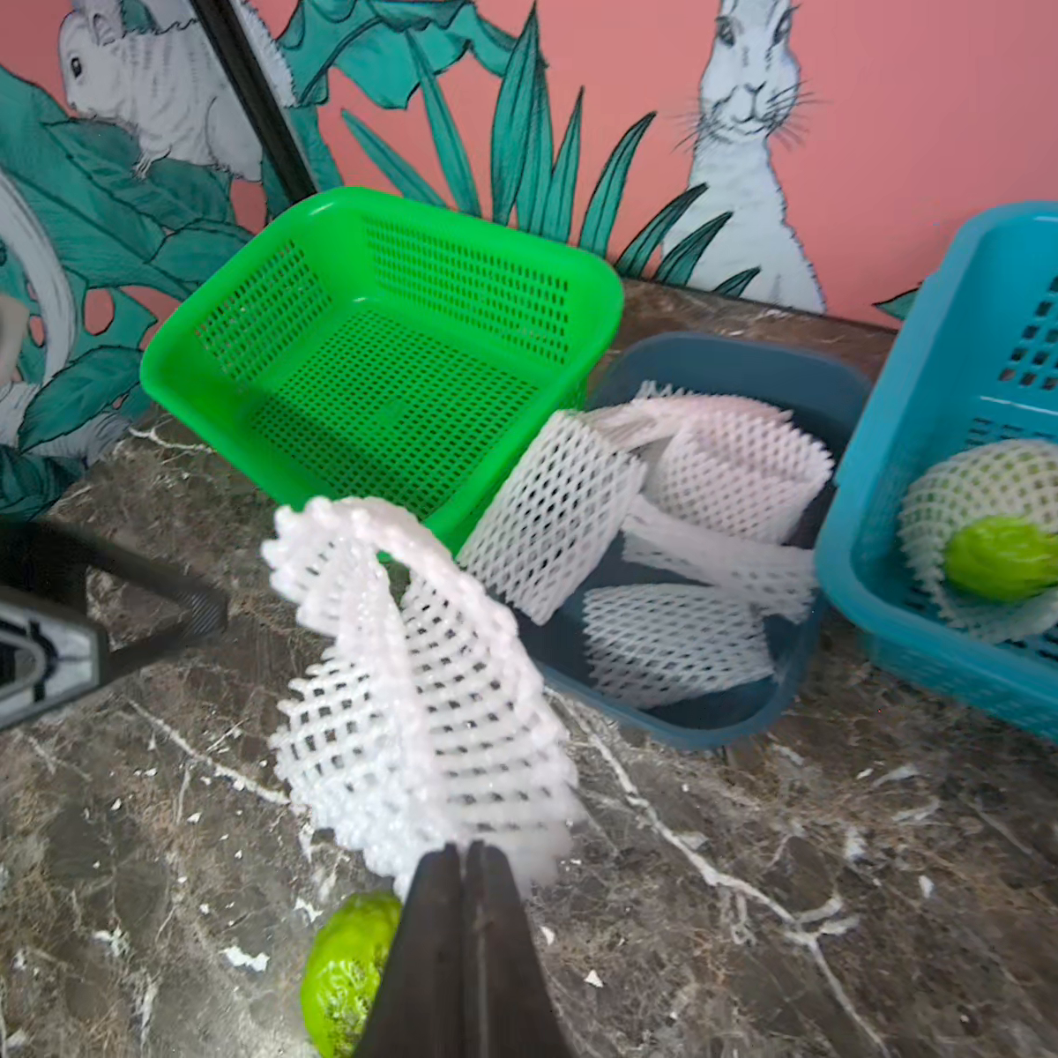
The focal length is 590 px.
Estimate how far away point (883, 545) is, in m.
0.326
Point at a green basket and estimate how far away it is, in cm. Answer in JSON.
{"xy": [386, 343], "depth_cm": 57.3}
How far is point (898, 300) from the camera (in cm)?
43.1
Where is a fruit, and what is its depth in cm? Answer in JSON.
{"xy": [1003, 560], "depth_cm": 27.3}
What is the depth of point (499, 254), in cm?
45.8
